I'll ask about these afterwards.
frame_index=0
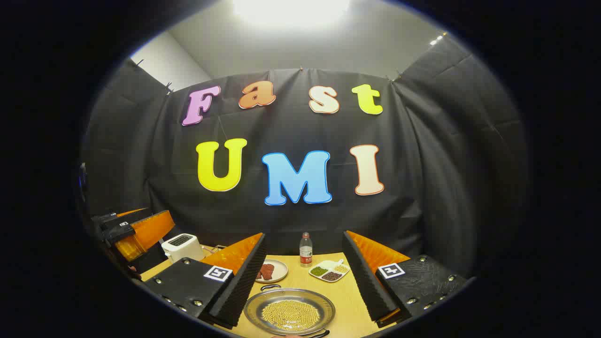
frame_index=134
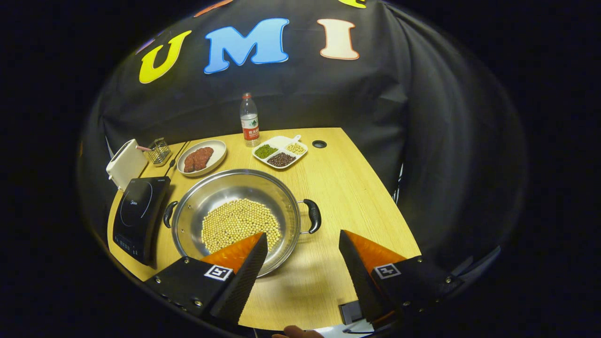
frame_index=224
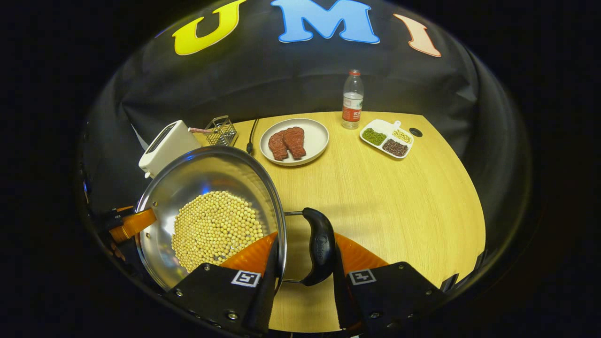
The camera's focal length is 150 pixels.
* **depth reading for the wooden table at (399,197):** 0.298 m
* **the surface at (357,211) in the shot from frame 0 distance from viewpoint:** 0.743 m
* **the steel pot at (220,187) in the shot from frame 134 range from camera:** 0.328 m
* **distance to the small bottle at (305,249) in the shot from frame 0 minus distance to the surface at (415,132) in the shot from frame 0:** -0.109 m
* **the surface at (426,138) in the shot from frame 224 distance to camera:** 0.400 m
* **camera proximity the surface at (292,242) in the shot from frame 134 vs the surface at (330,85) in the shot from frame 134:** The surface at (292,242) in the shot from frame 134
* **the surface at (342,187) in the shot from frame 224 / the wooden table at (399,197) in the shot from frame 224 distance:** 0.145 m
